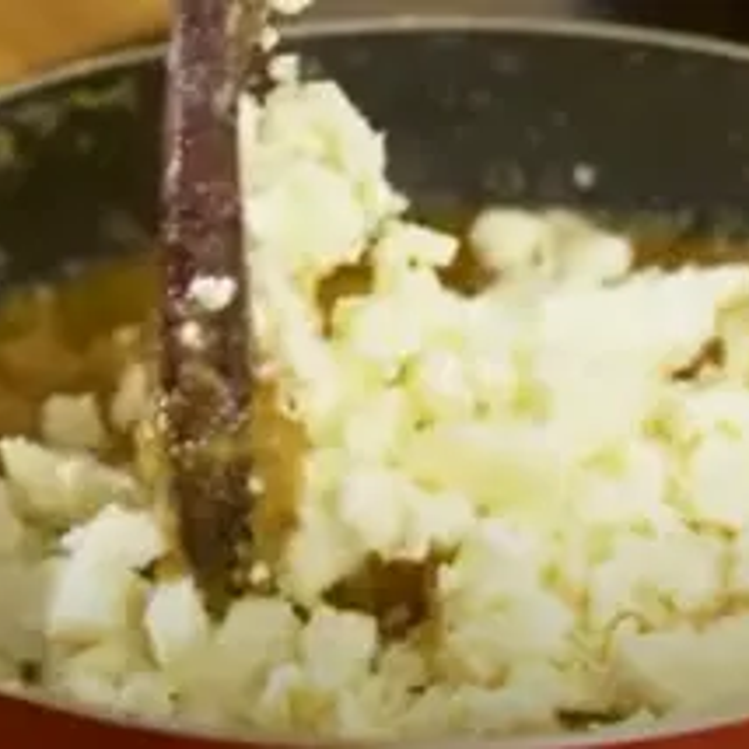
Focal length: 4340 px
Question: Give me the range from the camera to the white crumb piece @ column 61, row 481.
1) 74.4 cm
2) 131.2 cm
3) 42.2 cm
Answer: 1) 74.4 cm

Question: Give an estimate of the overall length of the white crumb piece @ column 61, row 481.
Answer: 2.3 cm

